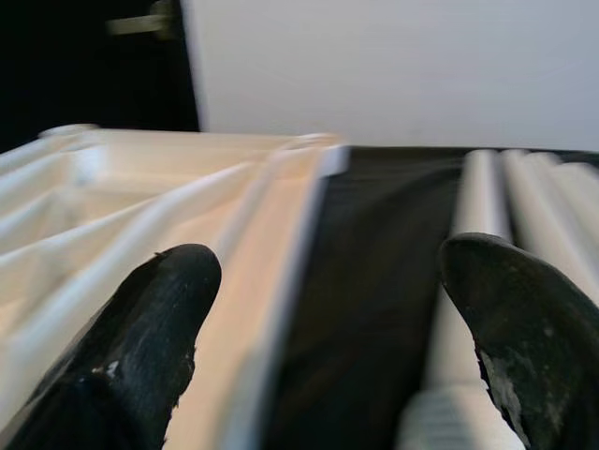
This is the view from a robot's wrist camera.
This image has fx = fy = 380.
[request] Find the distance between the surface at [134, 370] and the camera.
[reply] 6.0 cm
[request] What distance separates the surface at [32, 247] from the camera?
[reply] 25.9 cm
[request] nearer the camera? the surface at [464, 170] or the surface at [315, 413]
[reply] the surface at [315, 413]
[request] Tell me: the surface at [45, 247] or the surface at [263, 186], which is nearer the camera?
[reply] the surface at [45, 247]
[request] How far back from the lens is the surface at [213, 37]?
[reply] 57.0 cm
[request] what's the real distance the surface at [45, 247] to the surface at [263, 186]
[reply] 18.2 cm
